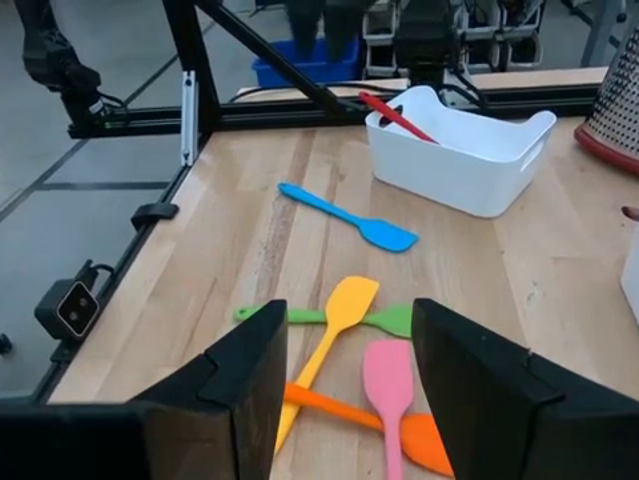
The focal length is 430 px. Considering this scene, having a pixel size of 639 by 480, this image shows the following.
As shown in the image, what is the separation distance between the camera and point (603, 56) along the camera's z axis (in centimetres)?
265.5

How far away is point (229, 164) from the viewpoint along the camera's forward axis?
26.35 inches

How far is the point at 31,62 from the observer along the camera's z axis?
71.2cm

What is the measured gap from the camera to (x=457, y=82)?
0.681 metres

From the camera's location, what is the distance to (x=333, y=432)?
33.6cm

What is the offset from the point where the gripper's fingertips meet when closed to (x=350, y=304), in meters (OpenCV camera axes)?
(0.022, 0.043, 0.309)

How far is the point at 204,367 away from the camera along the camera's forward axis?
0.068 m

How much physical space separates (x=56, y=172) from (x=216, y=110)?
2.261 m

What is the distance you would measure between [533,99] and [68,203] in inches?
89.57

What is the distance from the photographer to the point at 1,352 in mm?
1502

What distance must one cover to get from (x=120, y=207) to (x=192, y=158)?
1.671 metres

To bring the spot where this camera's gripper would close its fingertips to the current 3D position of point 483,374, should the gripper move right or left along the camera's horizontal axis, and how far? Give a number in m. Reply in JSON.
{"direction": "right", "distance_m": 0.020}

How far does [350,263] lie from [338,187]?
0.489 ft

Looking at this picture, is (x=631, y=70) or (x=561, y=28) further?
(x=561, y=28)

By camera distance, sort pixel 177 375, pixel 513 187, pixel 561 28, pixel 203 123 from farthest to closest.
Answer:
1. pixel 561 28
2. pixel 203 123
3. pixel 513 187
4. pixel 177 375

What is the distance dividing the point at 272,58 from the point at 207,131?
17.8cm

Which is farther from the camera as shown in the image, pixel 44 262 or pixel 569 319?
pixel 44 262

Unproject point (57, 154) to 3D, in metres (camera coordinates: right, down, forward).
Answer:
(-1.677, -0.550, 2.697)

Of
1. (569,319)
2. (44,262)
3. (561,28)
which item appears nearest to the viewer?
(569,319)

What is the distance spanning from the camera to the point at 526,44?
7.373 feet

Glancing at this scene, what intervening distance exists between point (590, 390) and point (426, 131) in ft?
1.958

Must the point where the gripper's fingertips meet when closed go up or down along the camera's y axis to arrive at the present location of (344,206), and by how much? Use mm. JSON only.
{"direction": "up", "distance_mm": 63}

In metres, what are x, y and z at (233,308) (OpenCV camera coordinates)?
(-0.089, 0.071, 0.443)

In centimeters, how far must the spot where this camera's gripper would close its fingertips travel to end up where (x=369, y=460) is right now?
25.5

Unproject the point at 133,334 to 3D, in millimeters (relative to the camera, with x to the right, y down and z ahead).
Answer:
(-189, 95, 430)

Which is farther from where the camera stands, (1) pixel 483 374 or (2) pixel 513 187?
(2) pixel 513 187

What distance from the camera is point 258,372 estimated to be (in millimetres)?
70
